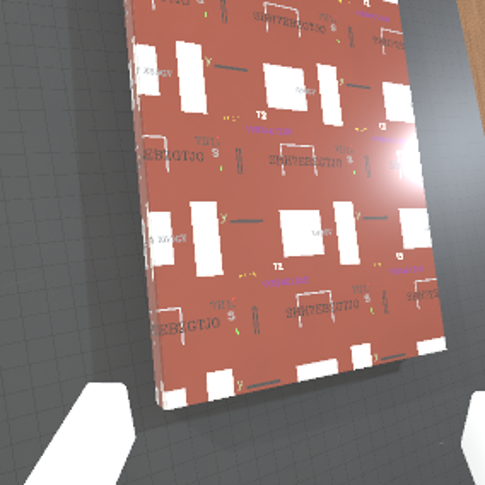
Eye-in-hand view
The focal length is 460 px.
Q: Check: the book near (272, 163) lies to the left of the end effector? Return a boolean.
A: True
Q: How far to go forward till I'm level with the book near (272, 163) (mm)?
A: Still 136 mm.
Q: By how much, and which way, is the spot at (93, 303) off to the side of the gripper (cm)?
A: Probably 9.5 cm to the left.
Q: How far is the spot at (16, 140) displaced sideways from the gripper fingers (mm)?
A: Roughly 127 mm to the left for the spot at (16, 140).
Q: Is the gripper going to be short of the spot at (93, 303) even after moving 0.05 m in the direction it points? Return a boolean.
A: True
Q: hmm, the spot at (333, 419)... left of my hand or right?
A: Right, I think.
